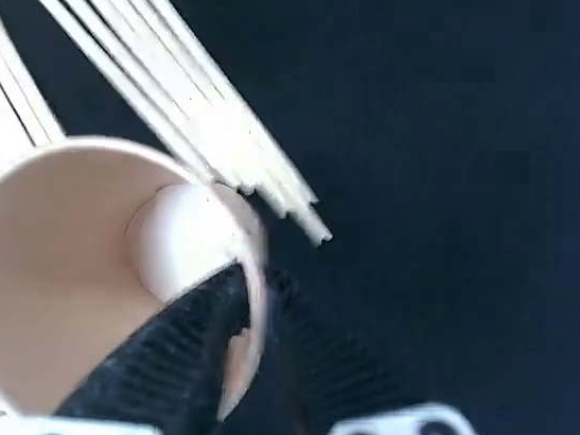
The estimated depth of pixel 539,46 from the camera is 25.0cm.
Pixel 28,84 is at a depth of 19.6cm.
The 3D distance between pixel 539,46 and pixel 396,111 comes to 8.7cm.
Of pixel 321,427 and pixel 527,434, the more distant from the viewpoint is pixel 527,434.
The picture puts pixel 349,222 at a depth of 23.5cm.
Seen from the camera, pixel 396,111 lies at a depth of 23.5cm.
